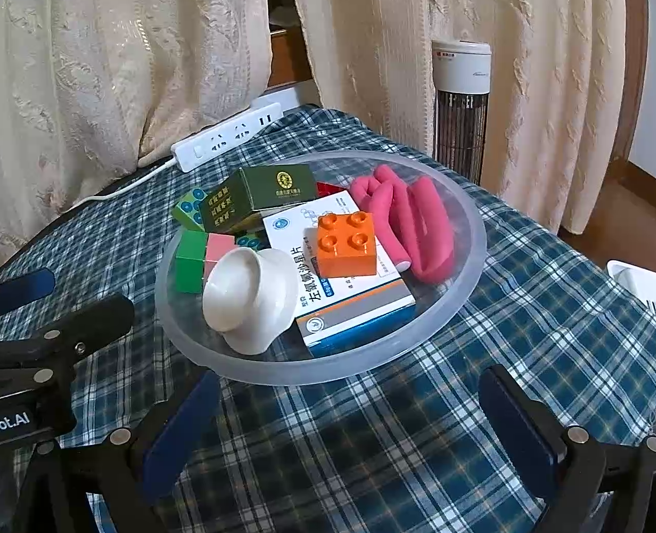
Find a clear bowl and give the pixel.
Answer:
(472, 243)

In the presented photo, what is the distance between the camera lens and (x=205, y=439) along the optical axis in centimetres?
14.5

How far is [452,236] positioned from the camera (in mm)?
182

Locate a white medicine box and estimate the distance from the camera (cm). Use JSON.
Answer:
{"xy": [354, 304], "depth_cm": 16.7}

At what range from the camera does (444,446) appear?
0.402 ft

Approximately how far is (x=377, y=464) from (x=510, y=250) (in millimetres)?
168

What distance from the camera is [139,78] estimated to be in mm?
363

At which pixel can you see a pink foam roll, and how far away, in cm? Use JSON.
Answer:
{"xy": [415, 222], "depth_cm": 20.0}

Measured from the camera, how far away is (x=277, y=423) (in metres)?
0.147

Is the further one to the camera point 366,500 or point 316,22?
point 316,22

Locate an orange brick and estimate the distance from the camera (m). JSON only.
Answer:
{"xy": [347, 245], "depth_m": 0.169}

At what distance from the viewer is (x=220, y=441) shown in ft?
0.469

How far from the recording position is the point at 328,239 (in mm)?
170

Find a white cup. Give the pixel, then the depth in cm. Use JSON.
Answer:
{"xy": [251, 298], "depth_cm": 16.3}

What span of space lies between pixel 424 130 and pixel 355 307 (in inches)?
17.83

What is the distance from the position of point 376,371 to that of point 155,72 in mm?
527

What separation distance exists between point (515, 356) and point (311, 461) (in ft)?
0.394

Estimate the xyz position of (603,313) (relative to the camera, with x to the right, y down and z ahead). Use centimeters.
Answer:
(17.4, 2.8, 14.3)

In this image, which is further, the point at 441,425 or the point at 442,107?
the point at 442,107

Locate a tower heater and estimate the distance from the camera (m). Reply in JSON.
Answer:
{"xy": [461, 109], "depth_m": 0.510}

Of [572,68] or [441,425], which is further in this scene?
[572,68]

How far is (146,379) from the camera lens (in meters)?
0.177

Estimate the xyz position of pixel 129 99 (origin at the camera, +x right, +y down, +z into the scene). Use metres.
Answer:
(-0.310, -0.258, 0.370)
